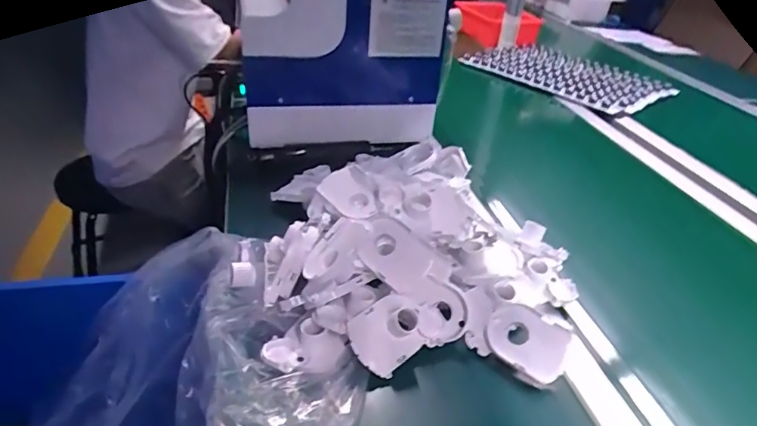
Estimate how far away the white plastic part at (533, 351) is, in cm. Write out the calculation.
Opposite edges: (489, 320), (564, 364)
Actual size ≈ 9.4 cm
Apparent size = √((564 − 489)² + (364 − 320)²) = 87 px
Focal length ≈ 500 px
Distance from the camera = focal length × actual size / apparent size = 500 × 9.4 / 87 = 54.0 cm
